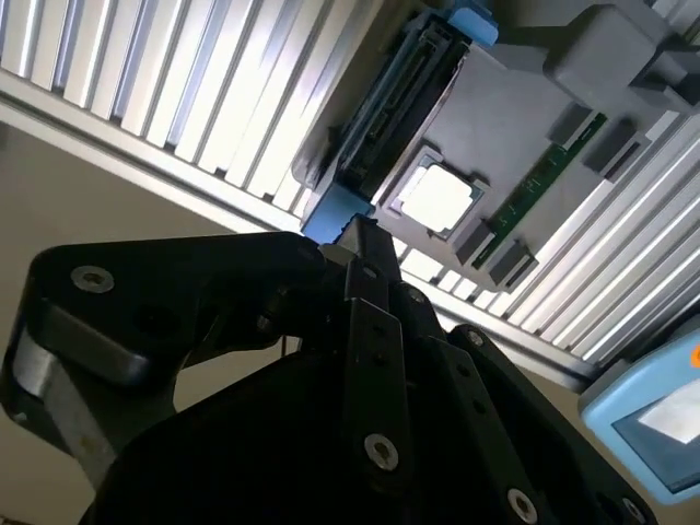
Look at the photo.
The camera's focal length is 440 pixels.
the spot at pixel (325, 271) z distance from camera: 120mm.
the spot at pixel (404, 249) z distance from camera: 360mm.
the spot at pixel (366, 298) z distance from camera: 106mm.
the spot at pixel (482, 301) z distance from camera: 386mm.
the spot at pixel (225, 252) z distance from camera: 98mm.
the spot at pixel (275, 203) z distance from camera: 341mm.
the spot at pixel (521, 468) distance from viewpoint: 75mm.
